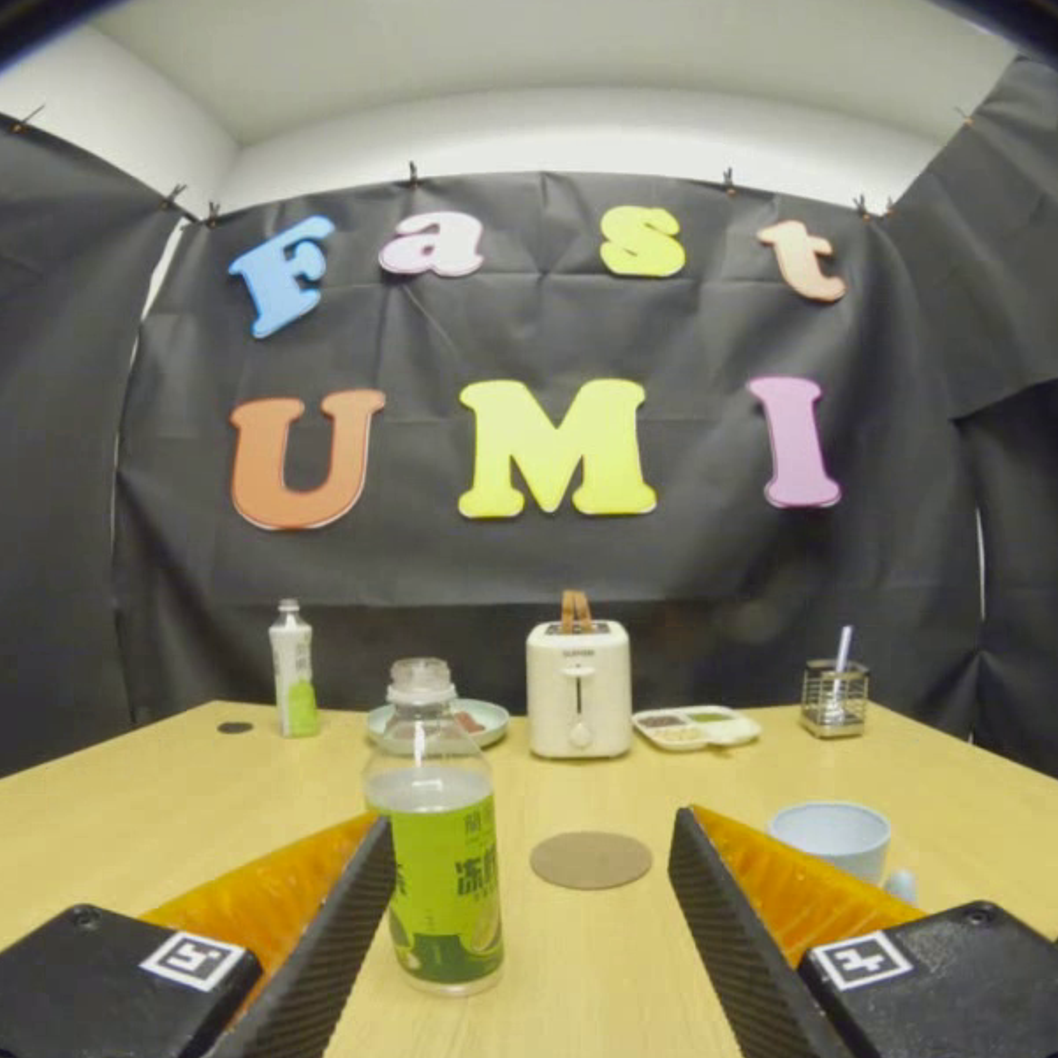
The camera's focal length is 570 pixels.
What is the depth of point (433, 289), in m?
0.89
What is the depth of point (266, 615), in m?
0.90
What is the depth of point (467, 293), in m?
0.89
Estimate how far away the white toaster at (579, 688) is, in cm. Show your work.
Actual size ≈ 12.1 cm
Opposite edges: (527, 688), (629, 688)
Size in pixels = 629 - 527 = 102 px
Depth = focal length × actual size / size in pixels = 570 × 12.1 / 102 = 67.6 cm
